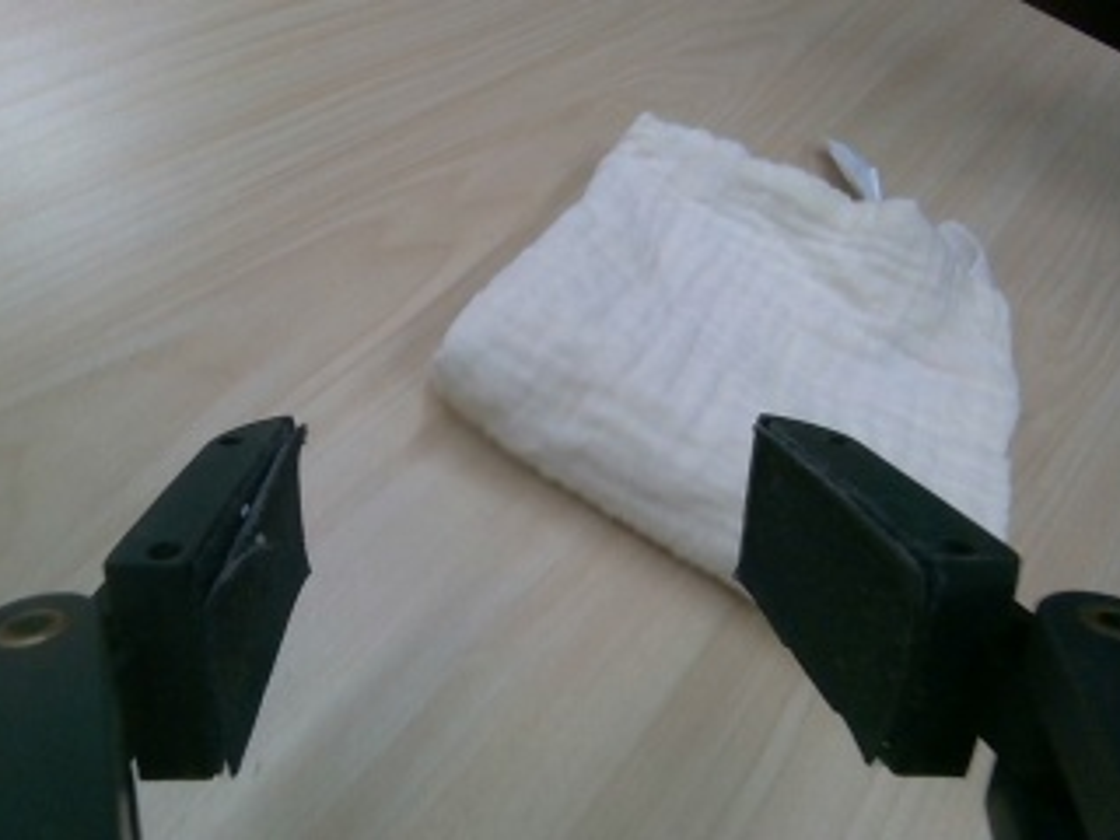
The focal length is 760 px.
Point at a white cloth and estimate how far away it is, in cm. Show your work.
Position in the image: (722, 295)
Edges: (541, 241), (1009, 493)
Size in the image = √((1009 − 541)² + (493 − 241)²) = 532 px
Physical size ≈ 15.3 cm
Depth = focal length × physical size ÷ size in the image = 760 × 15.3 ÷ 532 = 21.9 cm
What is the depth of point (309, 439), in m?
0.195
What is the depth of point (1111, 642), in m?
0.060
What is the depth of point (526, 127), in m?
0.285
